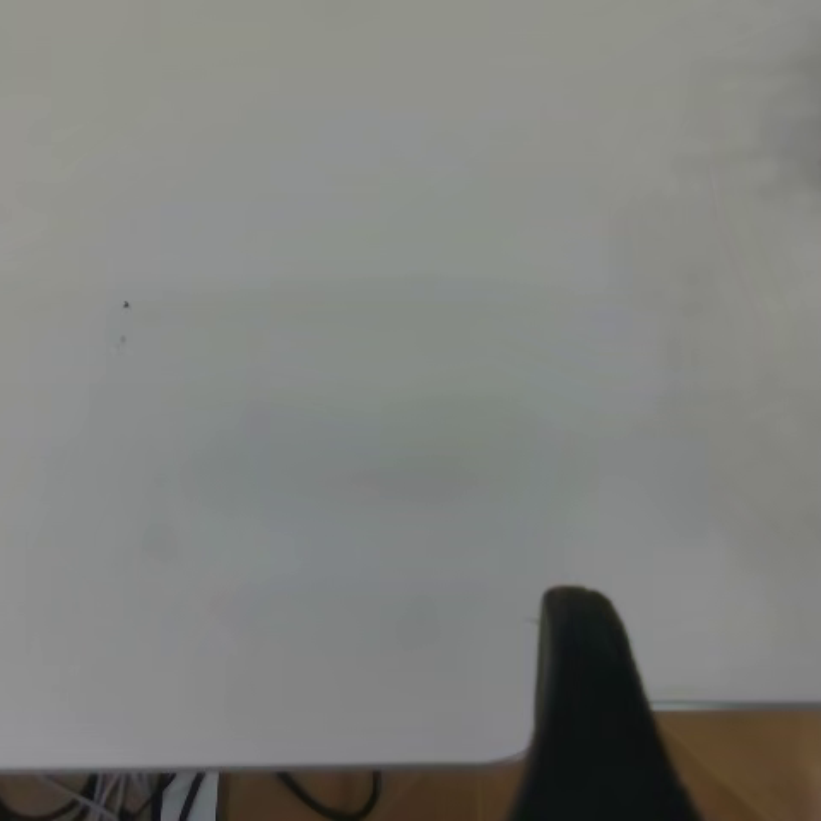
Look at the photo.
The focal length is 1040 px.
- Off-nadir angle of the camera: 26 deg
